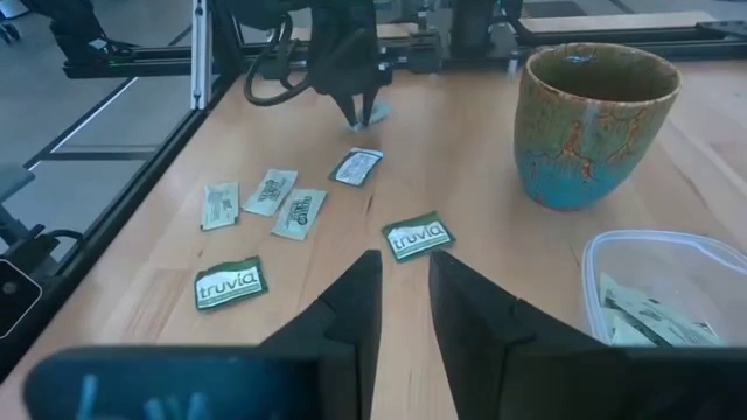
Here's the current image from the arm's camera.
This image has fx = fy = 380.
<question>Which side of the mug is its near side to the gripper, right or left, as the camera sees it?</question>
<answer>Left</answer>
<question>Sweeping a vertical line from the image's left edge toward its right, would it reach the mug before the green packet at (416, 235)?</question>
<answer>No</answer>
<question>Sorting by position in the frame with the lowest in the image listed first, which of the mug or the green packet at (416, 235) comes first?</question>
<answer>The green packet</answer>
